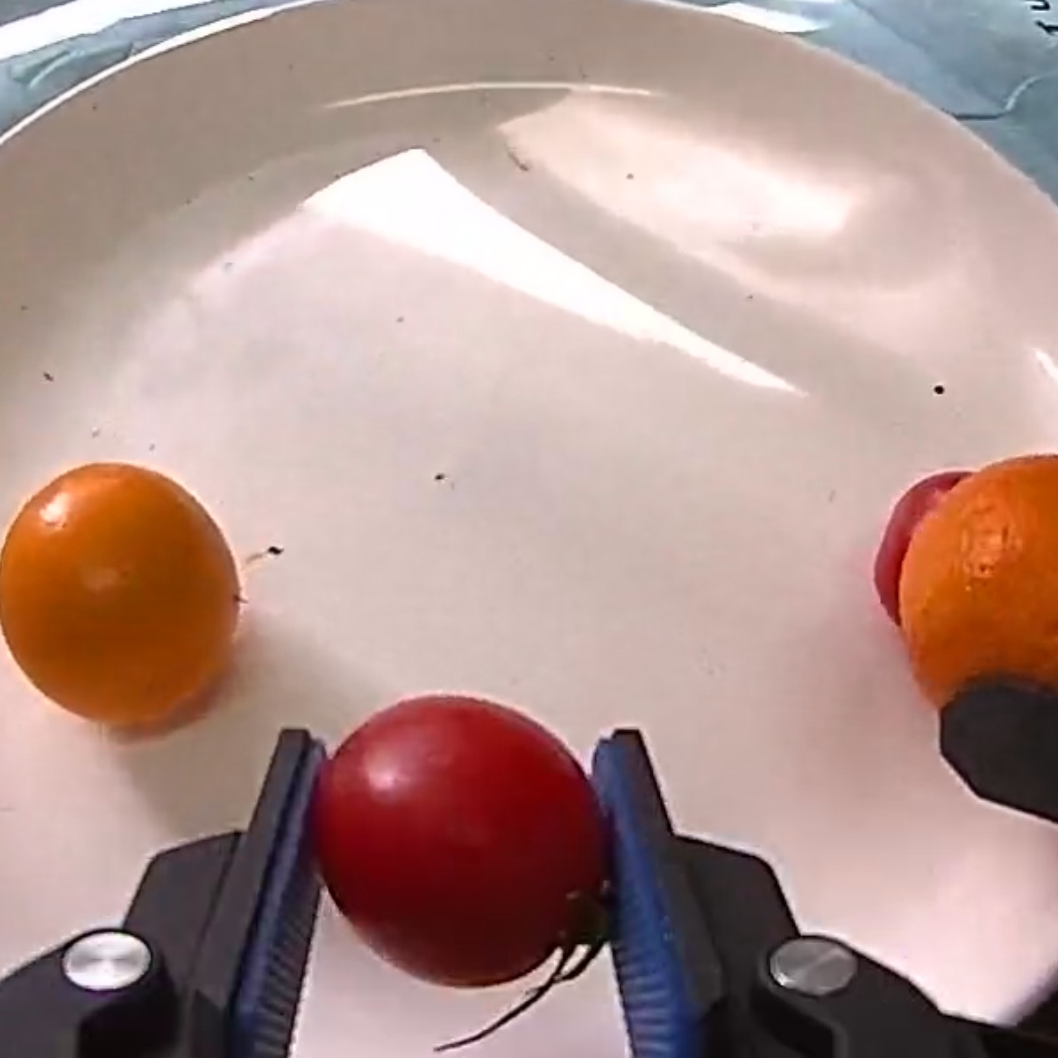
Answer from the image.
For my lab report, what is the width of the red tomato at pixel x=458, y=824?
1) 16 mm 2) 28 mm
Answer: 2
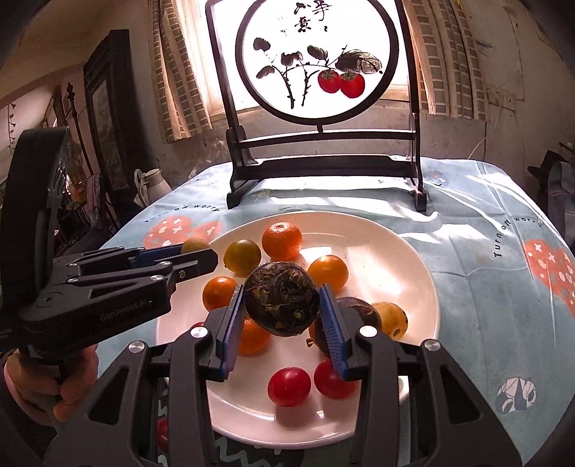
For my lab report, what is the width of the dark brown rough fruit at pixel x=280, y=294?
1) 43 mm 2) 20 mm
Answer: 1
